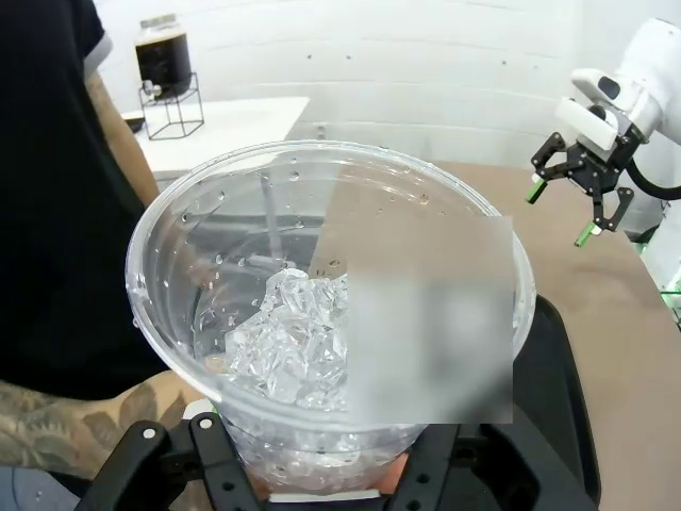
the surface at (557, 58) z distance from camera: 128.2 cm
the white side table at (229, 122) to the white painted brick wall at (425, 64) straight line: 87.6 cm
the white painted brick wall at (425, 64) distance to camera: 143.1 cm
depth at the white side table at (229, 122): 108.8 cm
